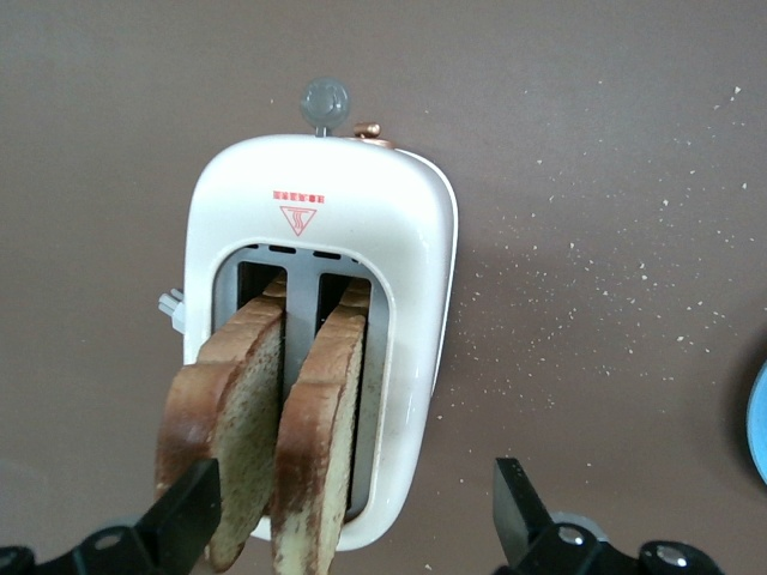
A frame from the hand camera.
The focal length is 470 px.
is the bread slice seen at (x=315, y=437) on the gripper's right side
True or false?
false
